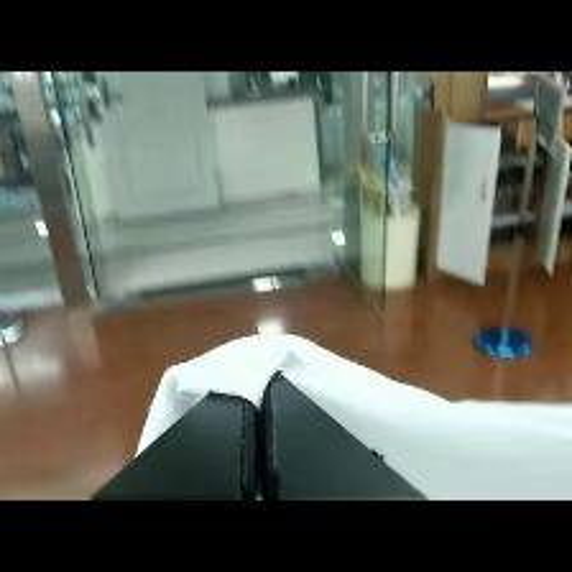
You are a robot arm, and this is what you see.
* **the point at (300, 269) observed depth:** 365 cm
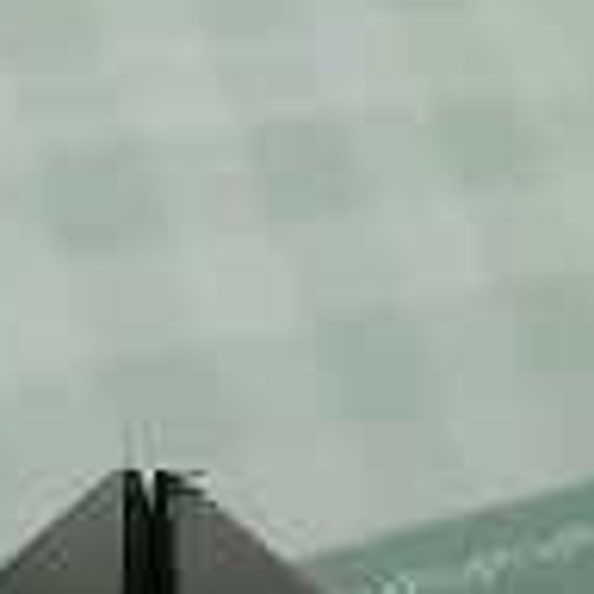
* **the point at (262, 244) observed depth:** 52 cm
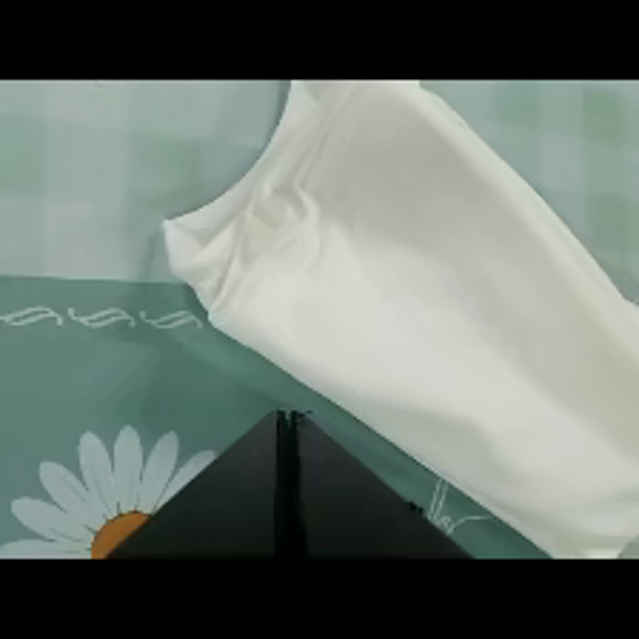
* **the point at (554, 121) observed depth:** 46 cm
